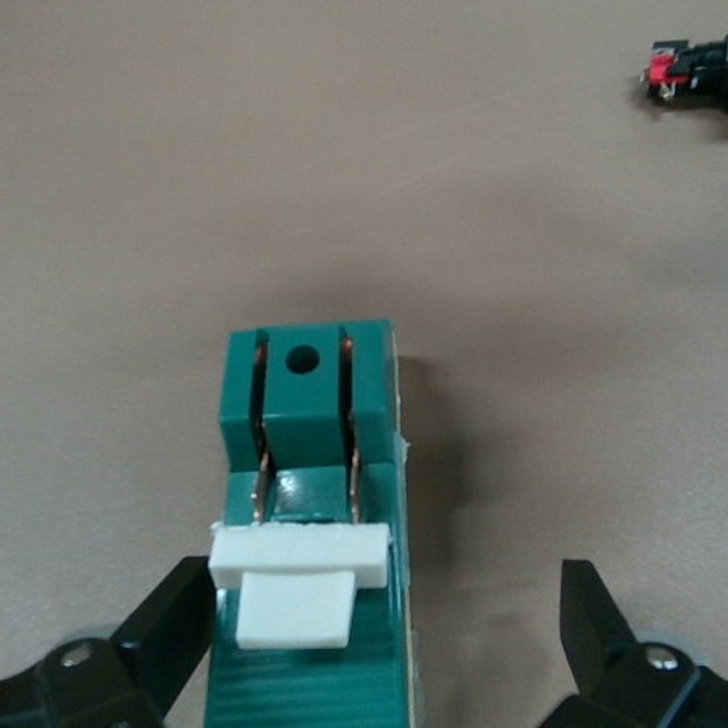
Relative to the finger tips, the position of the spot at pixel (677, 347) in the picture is higher.
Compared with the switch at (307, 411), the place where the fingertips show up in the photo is lower.
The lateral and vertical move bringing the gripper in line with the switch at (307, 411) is 18 mm to the left and 54 mm up.
